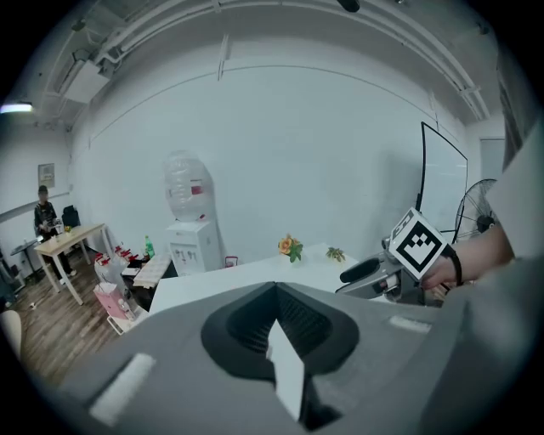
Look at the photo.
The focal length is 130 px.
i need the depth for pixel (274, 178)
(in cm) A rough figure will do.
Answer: The camera is 93 cm from pixel (274, 178).
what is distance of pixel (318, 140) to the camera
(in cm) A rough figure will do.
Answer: 84 cm or so.
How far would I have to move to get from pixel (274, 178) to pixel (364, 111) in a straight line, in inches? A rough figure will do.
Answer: roughly 38 in
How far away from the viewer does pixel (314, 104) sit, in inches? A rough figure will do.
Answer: Roughly 30 in from the viewpoint.
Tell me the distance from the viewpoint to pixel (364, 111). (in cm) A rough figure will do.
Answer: The depth is 75 cm.
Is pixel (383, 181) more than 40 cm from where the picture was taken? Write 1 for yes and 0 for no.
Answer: 1
